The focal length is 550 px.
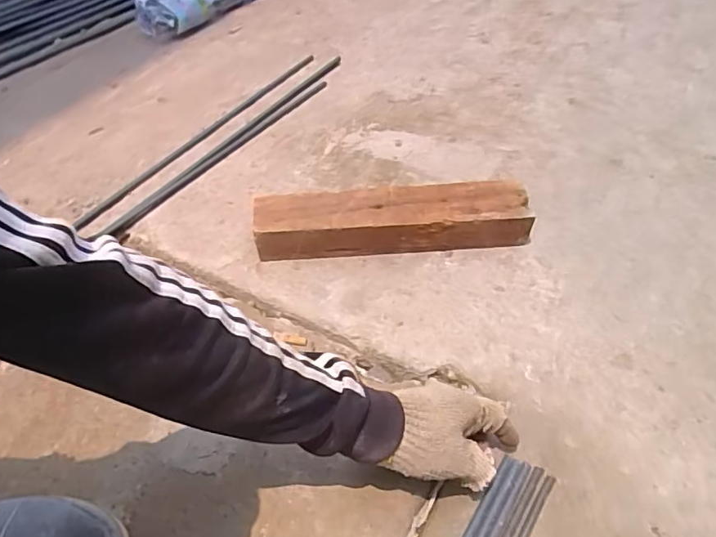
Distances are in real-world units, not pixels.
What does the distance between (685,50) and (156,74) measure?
101.4 cm

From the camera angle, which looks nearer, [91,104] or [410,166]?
[410,166]

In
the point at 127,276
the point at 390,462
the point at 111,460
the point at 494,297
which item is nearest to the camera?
the point at 127,276

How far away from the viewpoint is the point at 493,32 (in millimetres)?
1150

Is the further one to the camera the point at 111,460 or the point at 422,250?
the point at 422,250

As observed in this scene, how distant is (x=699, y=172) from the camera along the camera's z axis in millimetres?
808

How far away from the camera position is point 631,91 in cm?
98.4

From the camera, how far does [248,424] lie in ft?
1.208

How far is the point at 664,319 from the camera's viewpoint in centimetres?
62.6

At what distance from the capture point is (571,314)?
0.632 meters

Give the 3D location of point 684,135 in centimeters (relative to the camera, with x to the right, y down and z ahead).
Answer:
(50.3, -20.4, 87.4)

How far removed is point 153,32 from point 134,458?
955mm

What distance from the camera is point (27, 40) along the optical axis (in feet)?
3.940

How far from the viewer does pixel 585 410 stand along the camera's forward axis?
54.9 centimetres

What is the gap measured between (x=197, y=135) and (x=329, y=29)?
442 mm

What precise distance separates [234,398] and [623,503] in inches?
14.46

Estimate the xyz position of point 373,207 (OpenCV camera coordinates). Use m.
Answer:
(0.019, -0.076, 0.692)

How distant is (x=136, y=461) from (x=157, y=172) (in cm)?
47.4

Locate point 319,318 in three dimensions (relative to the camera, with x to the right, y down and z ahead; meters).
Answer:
(-0.046, 0.059, 0.636)

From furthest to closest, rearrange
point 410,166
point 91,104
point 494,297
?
1. point 91,104
2. point 410,166
3. point 494,297

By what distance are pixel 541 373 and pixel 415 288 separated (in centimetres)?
17.5

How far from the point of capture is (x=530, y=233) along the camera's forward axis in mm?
698
